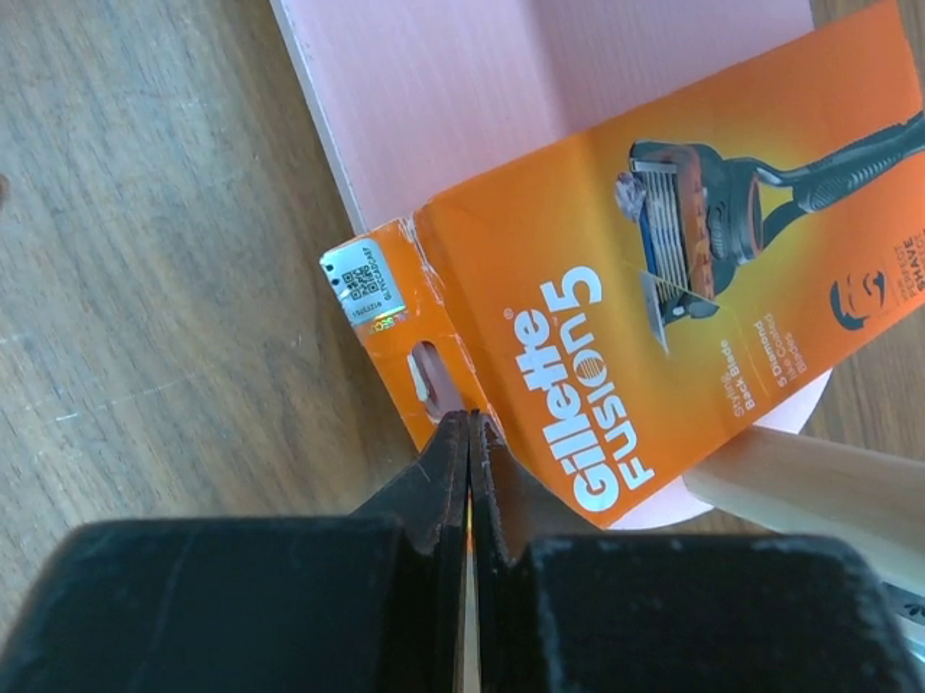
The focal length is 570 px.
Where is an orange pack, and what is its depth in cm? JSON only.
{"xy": [625, 292], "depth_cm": 15.3}
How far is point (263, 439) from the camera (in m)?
0.175
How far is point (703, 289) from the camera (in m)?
0.161
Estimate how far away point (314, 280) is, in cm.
17.7
